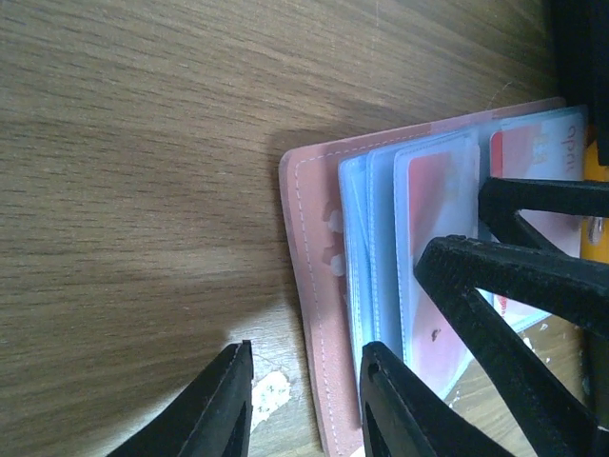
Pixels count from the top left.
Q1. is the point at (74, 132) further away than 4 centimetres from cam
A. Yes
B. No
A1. A. Yes

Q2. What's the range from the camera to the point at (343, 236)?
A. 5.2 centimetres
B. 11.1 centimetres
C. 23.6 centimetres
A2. B. 11.1 centimetres

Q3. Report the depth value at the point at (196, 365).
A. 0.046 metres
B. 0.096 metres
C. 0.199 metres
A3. B. 0.096 metres

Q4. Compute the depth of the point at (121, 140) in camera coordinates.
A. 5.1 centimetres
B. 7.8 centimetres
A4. B. 7.8 centimetres

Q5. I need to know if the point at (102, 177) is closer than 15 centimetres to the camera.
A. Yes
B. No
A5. A. Yes

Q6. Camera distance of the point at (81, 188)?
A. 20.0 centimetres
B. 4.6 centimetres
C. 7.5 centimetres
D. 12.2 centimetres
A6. C. 7.5 centimetres

